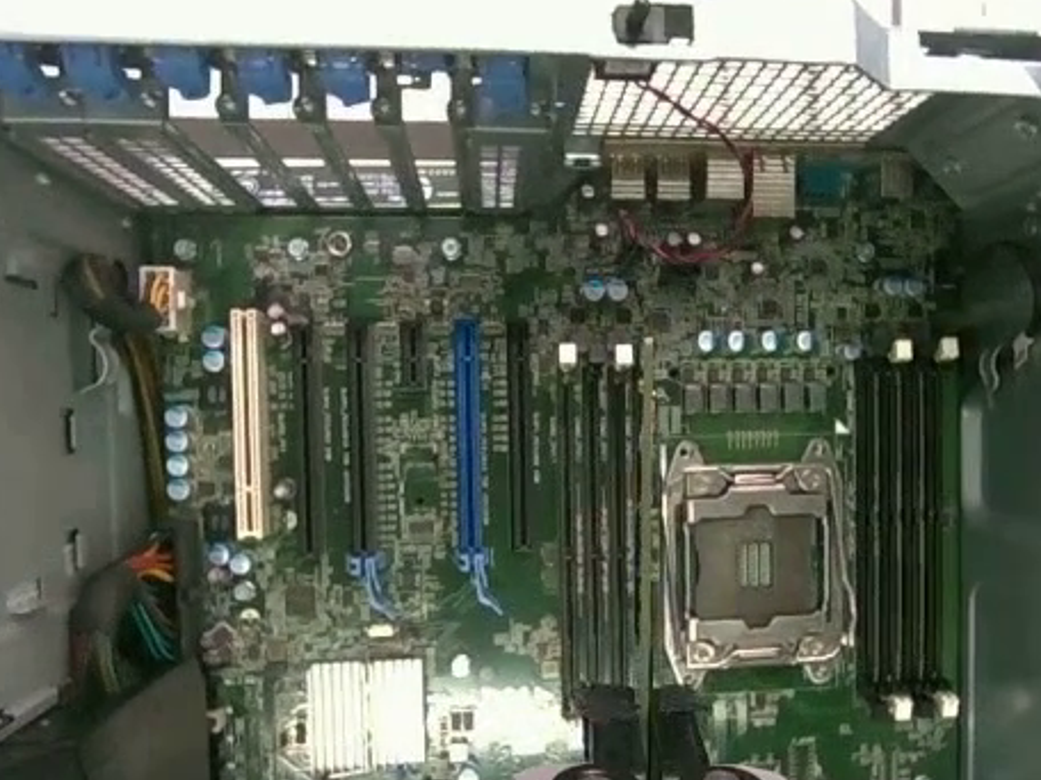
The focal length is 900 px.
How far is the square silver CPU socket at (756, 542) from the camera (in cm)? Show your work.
Physical span ≈ 8.3 cm
Endpoints: (755, 465), (758, 665)
Span in the image = √((758 − 755)² + (665 − 465)²) = 200 px
Depth = focal length × physical span ÷ span in the image = 900 × 8.3 ÷ 200 = 37.4 cm
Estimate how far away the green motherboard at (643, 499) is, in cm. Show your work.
Physical span ≈ 30.5 cm
Endpoints: (204, 534), (953, 475)
Span in the image = √((953 − 204)² + (534 − 475)²) = 751 px
Depth = focal length × physical span ÷ span in the image = 900 × 30.5 ÷ 751 = 36.6 cm
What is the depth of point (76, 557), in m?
0.287
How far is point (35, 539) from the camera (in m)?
0.261
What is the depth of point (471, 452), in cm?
35.0
